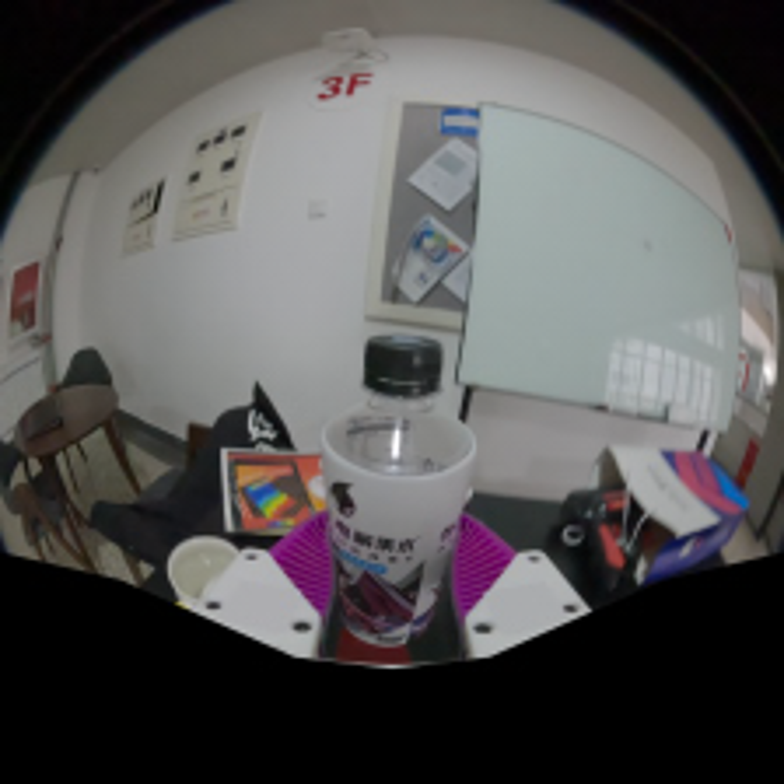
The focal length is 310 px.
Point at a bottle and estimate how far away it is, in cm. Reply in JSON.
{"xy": [397, 470], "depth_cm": 9.0}
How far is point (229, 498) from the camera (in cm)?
39.8
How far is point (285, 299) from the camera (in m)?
1.251
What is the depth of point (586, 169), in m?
0.560
